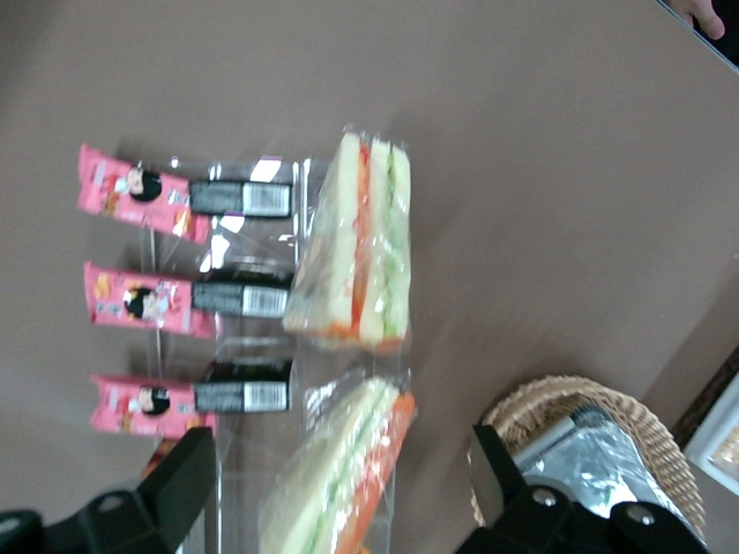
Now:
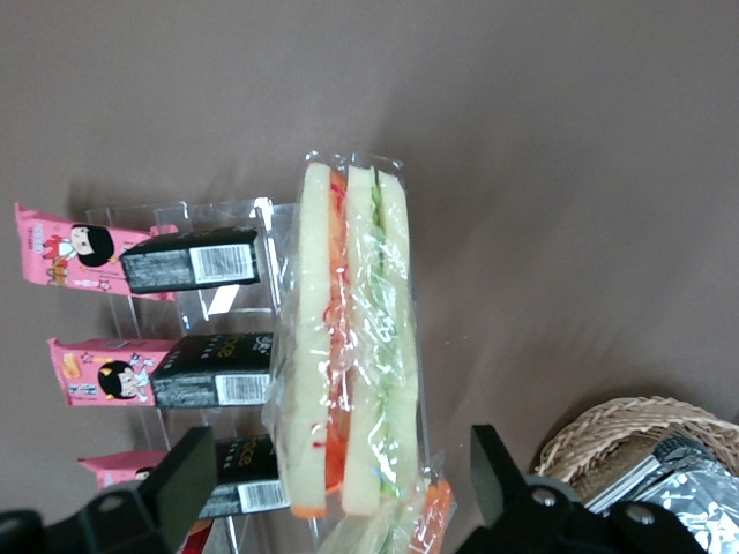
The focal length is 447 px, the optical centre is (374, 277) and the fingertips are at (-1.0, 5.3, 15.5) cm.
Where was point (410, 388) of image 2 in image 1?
[406, 275]
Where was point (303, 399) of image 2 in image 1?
[338, 266]
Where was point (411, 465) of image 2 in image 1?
[404, 322]
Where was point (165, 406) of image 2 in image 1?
[199, 310]
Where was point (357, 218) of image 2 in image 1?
[377, 171]
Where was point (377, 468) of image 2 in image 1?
[383, 315]
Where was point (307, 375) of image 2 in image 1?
[342, 252]
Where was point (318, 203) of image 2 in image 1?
[351, 157]
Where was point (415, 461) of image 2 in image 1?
[406, 320]
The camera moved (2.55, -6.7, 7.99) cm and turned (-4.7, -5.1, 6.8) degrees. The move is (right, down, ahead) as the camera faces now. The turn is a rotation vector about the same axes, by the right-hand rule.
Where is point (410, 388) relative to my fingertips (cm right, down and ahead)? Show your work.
In image 1: (406, 275)
Lens distortion: small
With the camera's turn undone = (406, 275) rotated by (4.7, 5.1, -6.8) degrees = (444, 232)
Parallax in y = 232 − 388 = -156 px
Pixels from centre = 232 − 277 = -45 px
Depth = (focal length × move down − pixels from centre × move ahead) / parallax = (447 × (-6.7) − (-45) × 7.99) / (-156) = (-2994.9 − (-359.55)) / (-156) = -2635.35 / (-156) = 16.9 cm
Right of the camera = (x − centre x) × depth / focal length = (410 − 374) × 16.9 / 447 = 1.4 cm
Down from the camera = (y − centre y) × depth / focal length = (388 − 277) × 16.9 / 447 = 4.2 cm
From the fingertips = (right, down, depth) − fingertips = (1.4, 4.2, 16.9) − (-1.0, 5.3, 15.5) = (2.4, -1.1, 1.4) cm
Is that point where the fingertips would close? no
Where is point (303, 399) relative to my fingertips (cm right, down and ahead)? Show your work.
In image 1: (338, 266)
Lens distortion: small
With the camera's turn undone = (338, 266) rotated by (4.7, 5.1, -6.8) degrees = (374, 231)
Parallax in y = 231 − 399 = -168 px
Pixels from centre = 231 − 277 = -46 px
Depth = (focal length × move down − pixels from centre × move ahead) / parallax = (447 × (-6.7) − (-46) × 7.99) / (-168) = (-2994.9 − (-367.54)) / (-168) = -2627.36 / (-168) = 15.6 cm
Right of the camera = (x − centre x) × depth / focal length = (303 − 374) × 15.6 / 447 = -2.5 cm
Down from the camera = (y − centre y) × depth / focal length = (399 − 277) × 15.6 / 447 = 4.3 cm
From the fingertips = (right, down, depth) − fingertips = (-2.5, 4.3, 15.6) − (-1.0, 5.3, 15.5) = (-1.5, -1.0, 0.1) cm
Is that point where the fingertips would close? maybe
